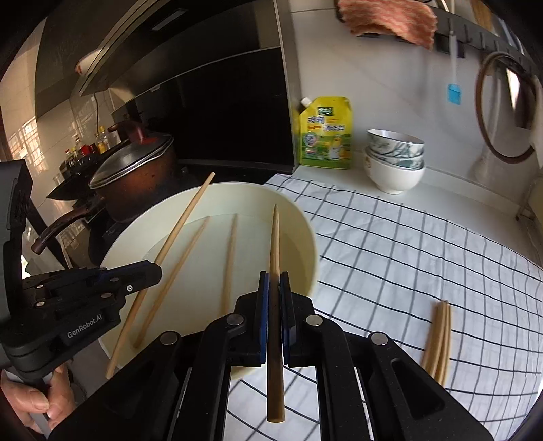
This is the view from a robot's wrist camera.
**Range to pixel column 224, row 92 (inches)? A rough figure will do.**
It's 16 in away.

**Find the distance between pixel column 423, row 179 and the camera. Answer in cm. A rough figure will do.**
The camera is 39 cm from pixel column 423, row 179.

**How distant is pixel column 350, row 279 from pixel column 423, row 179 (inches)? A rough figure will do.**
Approximately 14 in.

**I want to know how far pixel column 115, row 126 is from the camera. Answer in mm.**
Pixel column 115, row 126 sits about 253 mm away.

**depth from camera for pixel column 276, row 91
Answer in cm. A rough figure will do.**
36 cm, roughly.

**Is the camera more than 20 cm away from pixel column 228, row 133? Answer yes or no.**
Yes.

